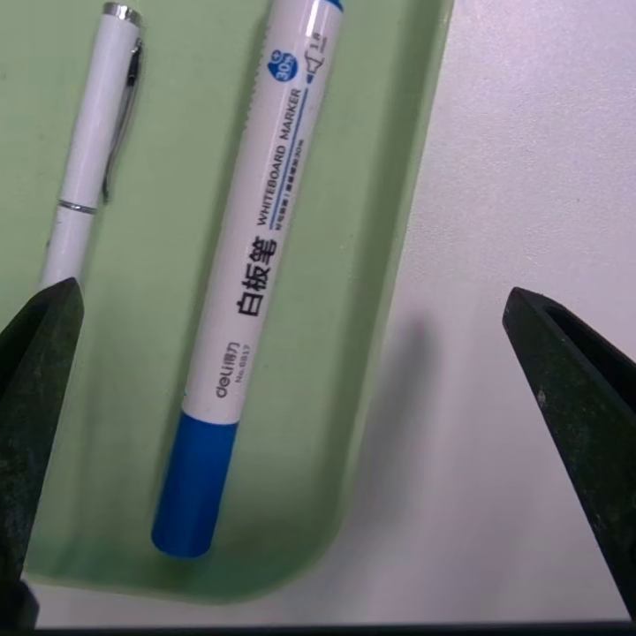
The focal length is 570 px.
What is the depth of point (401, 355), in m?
0.154
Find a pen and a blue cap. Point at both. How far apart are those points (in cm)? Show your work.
Pen: pixel (303, 25), depth: about 12.2 cm
Blue cap: pixel (181, 526), depth: about 14.4 cm
Offset in the image plane: about 11.9 cm
Depth offset = 14.4 - 12.2 = 2.2 cm
Total distance = sqrt(offset in the image plane^2 + depth offset^2) = sqrt(11.9^2 + 2.2^2) = 12.1 cm
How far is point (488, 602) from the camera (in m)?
0.168
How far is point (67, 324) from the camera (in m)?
0.110
